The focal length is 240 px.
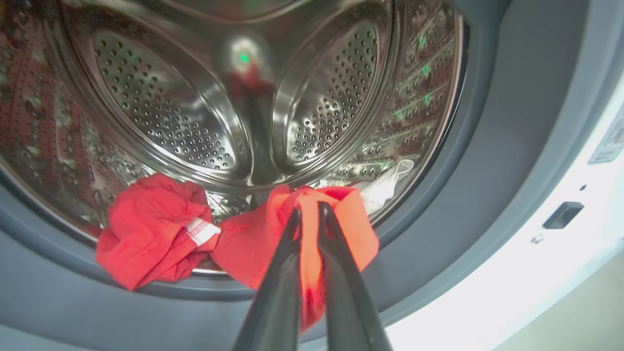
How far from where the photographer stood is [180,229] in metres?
0.21

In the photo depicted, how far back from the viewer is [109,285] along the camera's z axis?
0.17m

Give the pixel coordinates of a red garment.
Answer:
(243, 244)

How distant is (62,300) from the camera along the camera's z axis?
14.3 cm

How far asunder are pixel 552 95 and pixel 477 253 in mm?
101

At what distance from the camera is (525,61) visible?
0.358 feet

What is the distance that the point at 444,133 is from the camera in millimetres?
178

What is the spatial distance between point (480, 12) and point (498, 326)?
0.25m

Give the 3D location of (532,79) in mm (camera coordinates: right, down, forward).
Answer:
(104, -43, 107)

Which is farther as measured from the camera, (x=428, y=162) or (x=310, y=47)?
(x=310, y=47)

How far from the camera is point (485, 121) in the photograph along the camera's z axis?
0.462ft

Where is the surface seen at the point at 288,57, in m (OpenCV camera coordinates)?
(-0.032, -0.163, 0.342)

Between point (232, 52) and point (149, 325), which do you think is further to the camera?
point (232, 52)

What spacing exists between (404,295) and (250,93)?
32.8 cm

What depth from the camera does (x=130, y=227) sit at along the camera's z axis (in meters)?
0.19

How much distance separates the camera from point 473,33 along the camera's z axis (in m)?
0.14

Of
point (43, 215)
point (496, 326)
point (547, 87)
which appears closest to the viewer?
point (547, 87)

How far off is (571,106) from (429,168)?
99mm
